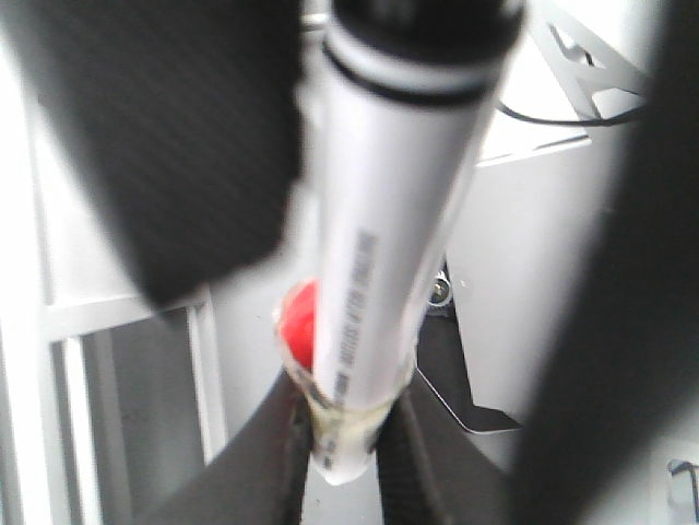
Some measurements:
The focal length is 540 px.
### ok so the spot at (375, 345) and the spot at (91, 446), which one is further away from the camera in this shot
Seen from the camera, of the spot at (375, 345) and the spot at (91, 446) the further one is the spot at (91, 446).

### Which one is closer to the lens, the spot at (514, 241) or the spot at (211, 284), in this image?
In the depth comparison of the spot at (514, 241) and the spot at (211, 284), the closer one is the spot at (211, 284).

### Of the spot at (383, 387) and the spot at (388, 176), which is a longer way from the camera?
Of the spot at (383, 387) and the spot at (388, 176), the camera is farther from the spot at (383, 387).

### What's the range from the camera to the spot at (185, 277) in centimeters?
The depth of the spot at (185, 277) is 6.5 centimetres.

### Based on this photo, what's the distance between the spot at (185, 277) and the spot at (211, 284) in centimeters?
The 3D distance between the spot at (185, 277) and the spot at (211, 284) comes to 0.3 centimetres.

